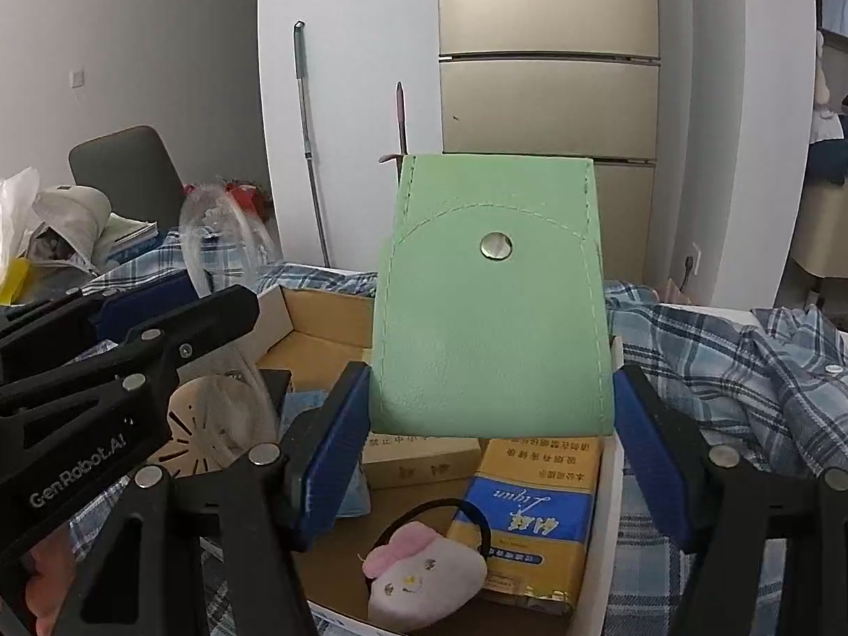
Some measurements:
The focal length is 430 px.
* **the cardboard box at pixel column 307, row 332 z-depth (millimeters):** 296
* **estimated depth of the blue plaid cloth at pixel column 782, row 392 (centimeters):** 18.1
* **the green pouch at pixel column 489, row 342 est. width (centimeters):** 6.8
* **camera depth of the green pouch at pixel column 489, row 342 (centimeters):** 12.0
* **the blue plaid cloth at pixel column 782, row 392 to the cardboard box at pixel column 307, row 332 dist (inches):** 12.4
